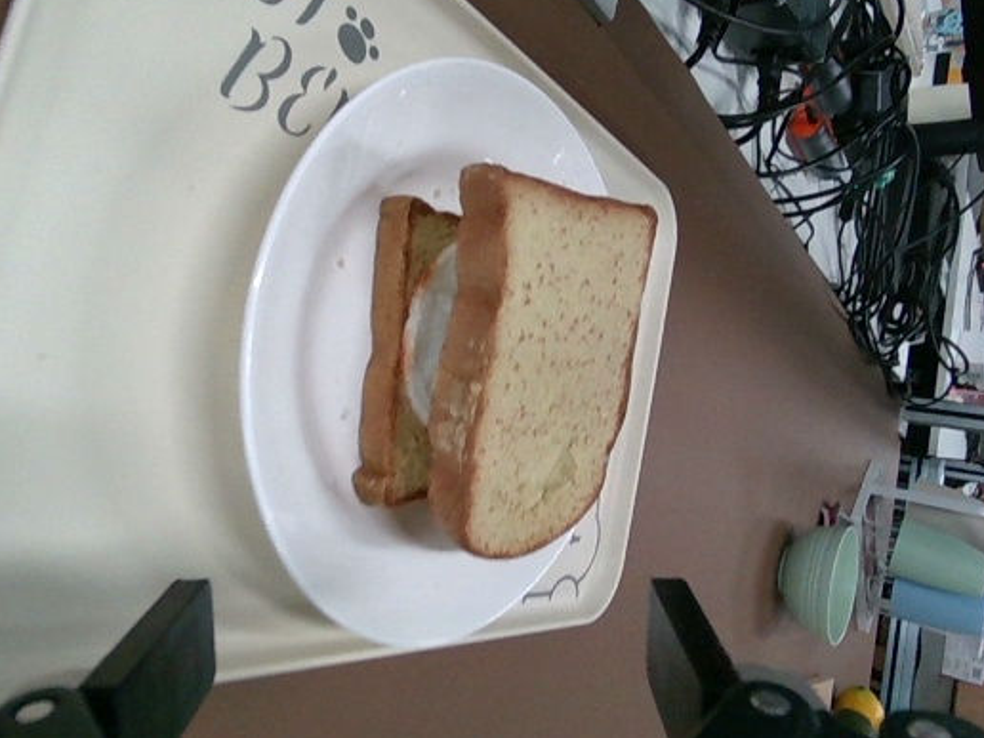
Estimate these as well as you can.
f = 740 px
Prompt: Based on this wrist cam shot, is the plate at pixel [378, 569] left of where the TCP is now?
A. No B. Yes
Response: B

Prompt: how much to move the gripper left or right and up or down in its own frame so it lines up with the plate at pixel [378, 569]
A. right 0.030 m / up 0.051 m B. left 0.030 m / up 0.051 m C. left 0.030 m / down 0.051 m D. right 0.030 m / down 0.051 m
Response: C

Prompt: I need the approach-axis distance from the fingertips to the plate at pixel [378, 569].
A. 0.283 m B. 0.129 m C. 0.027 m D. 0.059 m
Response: B

